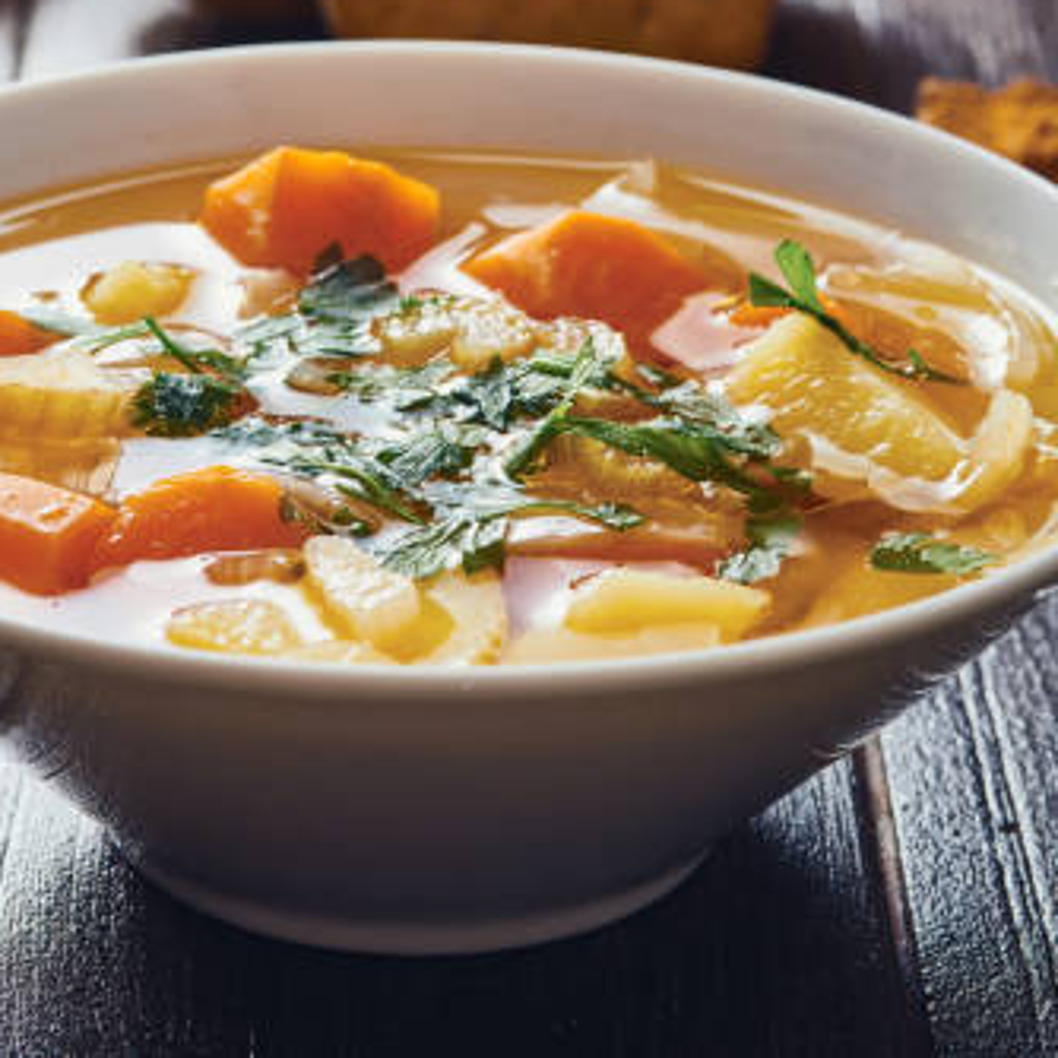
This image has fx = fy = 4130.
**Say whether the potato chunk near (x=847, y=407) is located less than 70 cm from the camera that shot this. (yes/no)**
Yes.

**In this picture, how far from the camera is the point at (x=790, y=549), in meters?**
0.477 m.

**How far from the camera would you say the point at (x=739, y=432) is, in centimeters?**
49.1 cm.

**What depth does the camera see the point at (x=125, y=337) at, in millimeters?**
512 mm.

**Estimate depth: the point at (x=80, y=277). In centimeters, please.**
53.2 cm.

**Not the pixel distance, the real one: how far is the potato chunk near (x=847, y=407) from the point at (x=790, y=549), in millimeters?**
26 mm.

